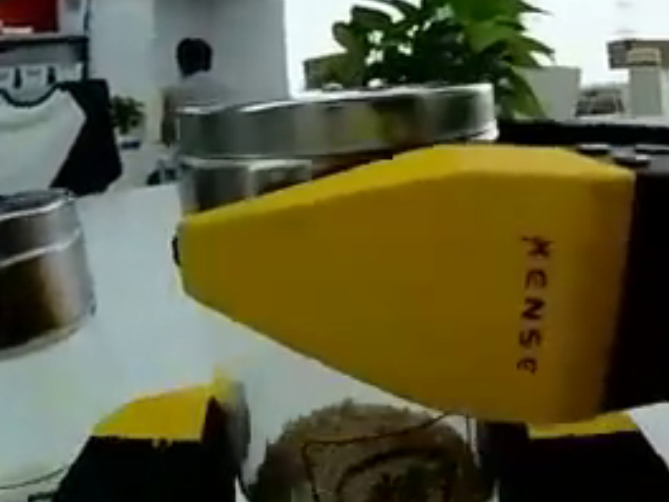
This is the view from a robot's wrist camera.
Q: Find the depth of pixel (x=186, y=95).
A. 1.639 m
B. 2.609 m
C. 4.155 m
D. 1.029 m
A: B.
Q: Estimate how far pixel (x=579, y=21) lies from pixel (x=186, y=95) in the physical scene.
A. 0.959 m
B. 2.002 m
A: B.
Q: Is pixel (x=201, y=21) more than 8.7 m from where the picture was taken?
A. No
B. Yes
A: A.
Q: depth of pixel (x=381, y=145)
A. 0.066 m
B. 0.032 m
A: A.
Q: Does pixel (x=356, y=72) lie farther from the camera than pixel (x=579, y=21)?
A. No
B. Yes
A: A.
